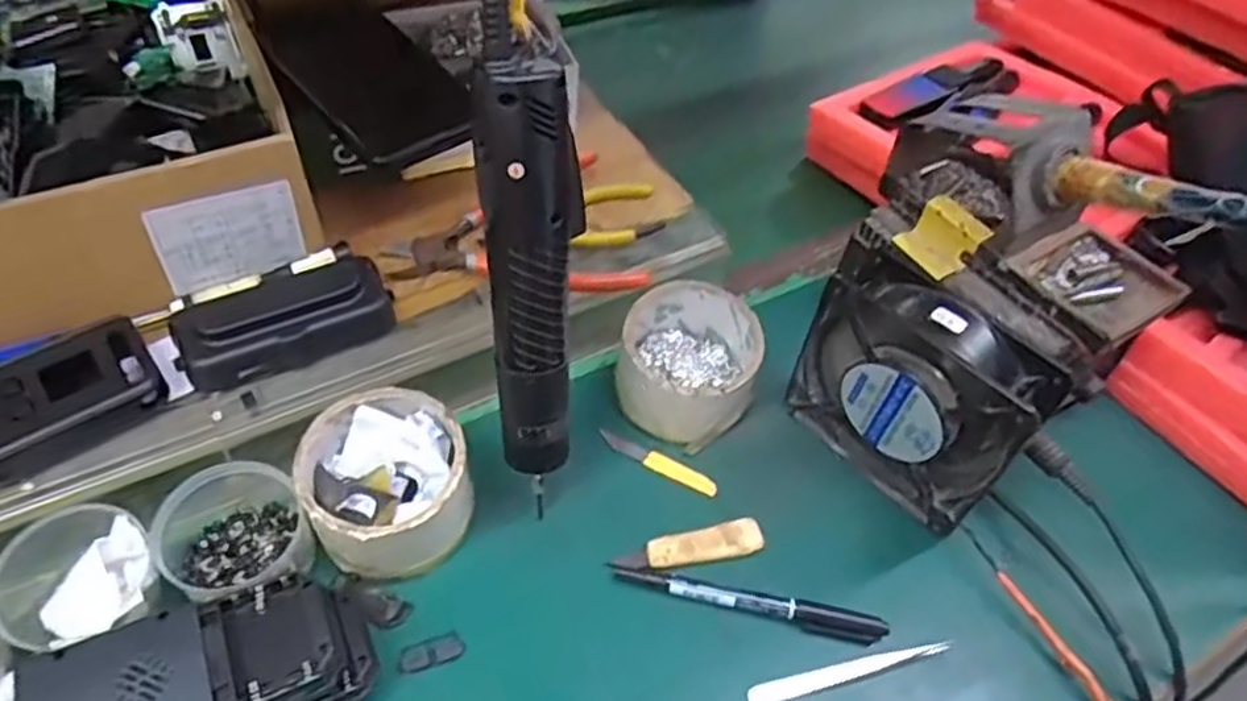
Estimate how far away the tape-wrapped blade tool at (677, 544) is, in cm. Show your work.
Edges: (610, 566), (762, 531)
Actual span across the line of sight: about 8.3 cm
Span in the image = sqrt((762 - 610)^2 + (566 - 531)^2) = 156 px
Focal length: about 820 px
Depth = focal length * actual span / span in the image = 820 * 8.3 / 156 = 43.6 cm
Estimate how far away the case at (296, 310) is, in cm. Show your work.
Edges: (177, 365), (390, 291)
Actual span across the line of sight: about 11.8 cm
Span in the image = sqrt((390 - 177)^2 + (365 - 291)^2) = 225 px
Depth = focal length * actual span / span in the image = 820 * 11.8 / 225 = 43.0 cm
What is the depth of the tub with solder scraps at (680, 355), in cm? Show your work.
Edges: (690, 279), (690, 453)
Actual span across the line of sight: about 10.3 cm
Span in the image = 453 - 279 = 174 px
Depth = focal length * actual span / span in the image = 820 * 10.3 / 174 = 48.5 cm
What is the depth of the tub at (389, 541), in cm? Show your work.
Edges: (382, 386), (382, 579)
Actual span across the line of sight: about 9.8 cm
Span in the image = 579 - 386 = 193 px
Depth = focal length * actual span / span in the image = 820 * 9.8 / 193 = 41.6 cm
